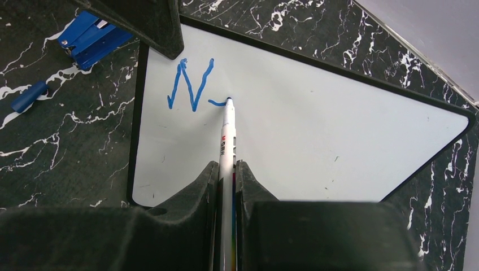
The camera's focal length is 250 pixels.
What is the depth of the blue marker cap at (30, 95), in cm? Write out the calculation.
True span ≈ 4.2 cm
Edge pixels: (14, 110), (45, 83)
Apparent span = √((45 - 14)² + (110 - 83)²) = 41 px
Distance from the camera = focal length × true span / apparent span = 250 × 4.2 / 41 = 25.6 cm
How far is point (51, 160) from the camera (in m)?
0.27
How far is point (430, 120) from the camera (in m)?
0.22
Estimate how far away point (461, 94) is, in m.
0.59
